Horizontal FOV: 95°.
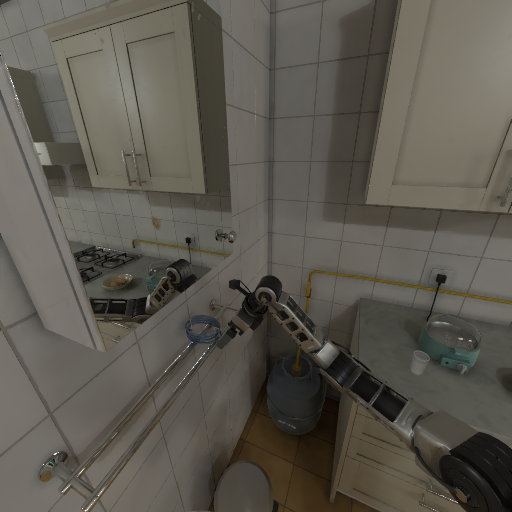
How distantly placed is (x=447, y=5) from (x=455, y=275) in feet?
3.327

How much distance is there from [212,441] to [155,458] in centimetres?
47.1

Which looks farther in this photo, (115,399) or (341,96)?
(341,96)

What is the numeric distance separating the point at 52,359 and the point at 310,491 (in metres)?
1.523

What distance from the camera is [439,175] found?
0.755m

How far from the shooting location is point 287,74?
1087 millimetres

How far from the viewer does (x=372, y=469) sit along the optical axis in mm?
1013

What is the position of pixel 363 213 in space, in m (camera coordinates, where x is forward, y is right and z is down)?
(1.182, 0.540, -0.214)

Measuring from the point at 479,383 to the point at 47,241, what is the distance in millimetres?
1290

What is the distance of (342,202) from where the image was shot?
1201mm

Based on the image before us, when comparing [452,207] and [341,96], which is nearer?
[452,207]

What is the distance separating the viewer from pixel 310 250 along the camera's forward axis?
1366 mm

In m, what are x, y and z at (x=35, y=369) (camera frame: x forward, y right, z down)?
(0.407, -0.382, 0.197)

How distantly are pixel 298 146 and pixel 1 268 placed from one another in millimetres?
1170

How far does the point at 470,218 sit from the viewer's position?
3.356 feet

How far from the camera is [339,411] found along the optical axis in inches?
61.66

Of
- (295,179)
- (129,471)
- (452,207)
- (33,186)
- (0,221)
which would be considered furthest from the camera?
(295,179)

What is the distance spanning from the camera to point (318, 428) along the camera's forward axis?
1558 mm

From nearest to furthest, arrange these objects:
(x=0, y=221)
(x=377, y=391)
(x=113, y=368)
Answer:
(x=0, y=221) < (x=377, y=391) < (x=113, y=368)

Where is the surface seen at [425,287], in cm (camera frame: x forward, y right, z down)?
(118.4, 85.3, 15.9)

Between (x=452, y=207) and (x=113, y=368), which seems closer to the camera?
(x=113, y=368)

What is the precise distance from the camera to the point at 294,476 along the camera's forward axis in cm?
132.9

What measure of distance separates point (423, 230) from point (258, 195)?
806mm
